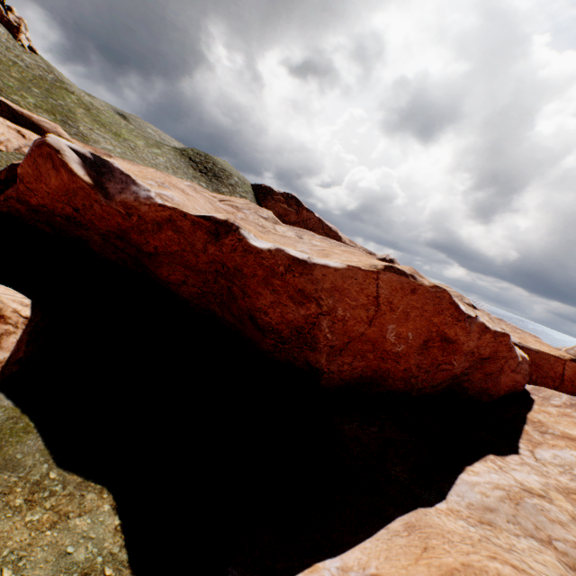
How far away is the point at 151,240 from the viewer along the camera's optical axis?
15.9 metres

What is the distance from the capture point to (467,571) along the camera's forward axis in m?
8.20

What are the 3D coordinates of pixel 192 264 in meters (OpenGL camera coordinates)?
(-5.50, 1.37, -16.53)

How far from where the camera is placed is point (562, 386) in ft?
104

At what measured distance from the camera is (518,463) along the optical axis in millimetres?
15531

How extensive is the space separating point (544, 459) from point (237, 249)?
21.4m

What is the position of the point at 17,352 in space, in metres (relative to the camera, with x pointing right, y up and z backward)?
(-9.79, -2.33, -10.42)

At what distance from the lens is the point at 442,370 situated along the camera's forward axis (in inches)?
787

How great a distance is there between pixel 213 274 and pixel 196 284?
5.41ft

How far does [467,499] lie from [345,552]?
20.4 feet

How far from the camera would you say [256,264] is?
1464 centimetres

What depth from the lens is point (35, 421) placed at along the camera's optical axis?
9336 mm

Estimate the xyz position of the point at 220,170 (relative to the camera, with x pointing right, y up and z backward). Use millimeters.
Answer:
(-13198, 22812, -55938)

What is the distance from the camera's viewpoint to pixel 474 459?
1481 cm

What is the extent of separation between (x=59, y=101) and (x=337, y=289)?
5102 cm

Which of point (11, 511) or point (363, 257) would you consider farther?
point (363, 257)

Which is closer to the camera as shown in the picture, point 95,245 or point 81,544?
point 81,544

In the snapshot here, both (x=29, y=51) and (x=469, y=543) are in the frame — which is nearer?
(x=469, y=543)

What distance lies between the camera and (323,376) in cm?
1753

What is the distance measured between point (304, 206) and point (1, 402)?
57.0 m

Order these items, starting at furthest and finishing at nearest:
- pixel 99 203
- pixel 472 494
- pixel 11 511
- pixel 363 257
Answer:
pixel 363 257, pixel 99 203, pixel 472 494, pixel 11 511

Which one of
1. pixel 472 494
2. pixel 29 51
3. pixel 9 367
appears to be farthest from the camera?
pixel 29 51

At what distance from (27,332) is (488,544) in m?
17.5
